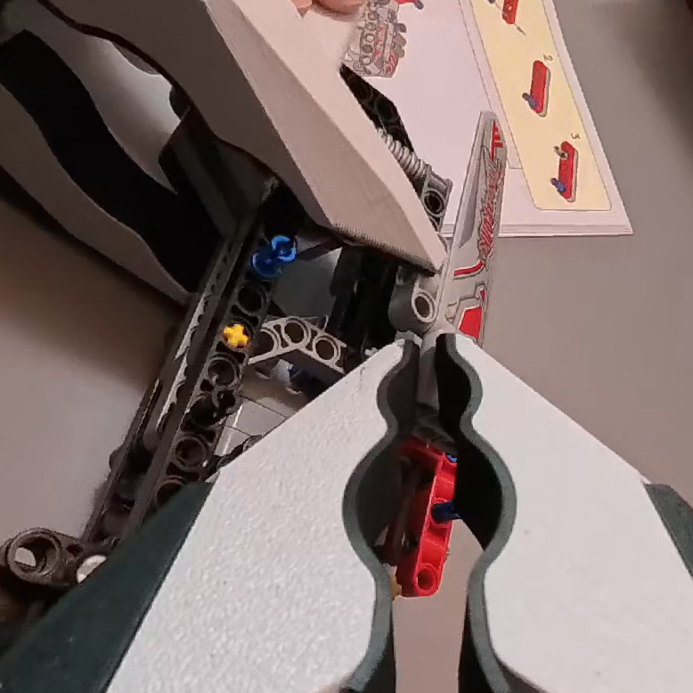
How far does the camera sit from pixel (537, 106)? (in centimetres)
28 cm
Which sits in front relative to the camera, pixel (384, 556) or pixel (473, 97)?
pixel (384, 556)
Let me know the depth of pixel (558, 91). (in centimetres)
28 cm
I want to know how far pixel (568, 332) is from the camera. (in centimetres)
24 cm
